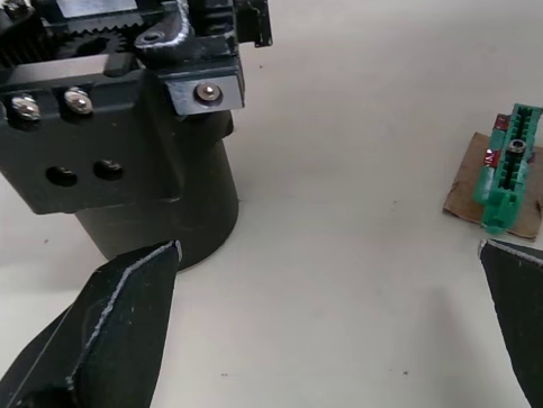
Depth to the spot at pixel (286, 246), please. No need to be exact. About 0.13 m.
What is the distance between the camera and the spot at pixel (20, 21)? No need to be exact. About 0.10 m.
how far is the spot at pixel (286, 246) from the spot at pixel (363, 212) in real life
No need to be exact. About 0.03 m.
